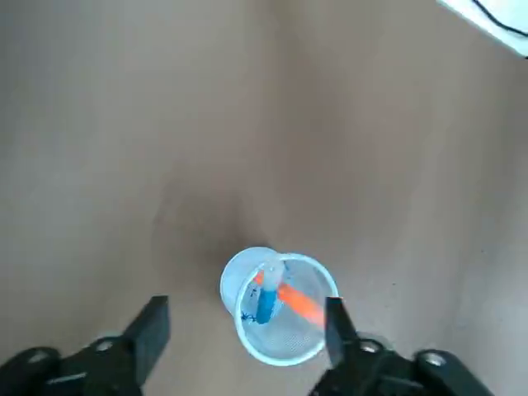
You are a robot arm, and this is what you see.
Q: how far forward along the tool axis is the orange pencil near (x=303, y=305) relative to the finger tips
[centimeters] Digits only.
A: 13.1
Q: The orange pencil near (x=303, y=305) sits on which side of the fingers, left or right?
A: right
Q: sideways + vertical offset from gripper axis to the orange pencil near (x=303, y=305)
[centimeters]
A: right by 4.1, then down by 6.1
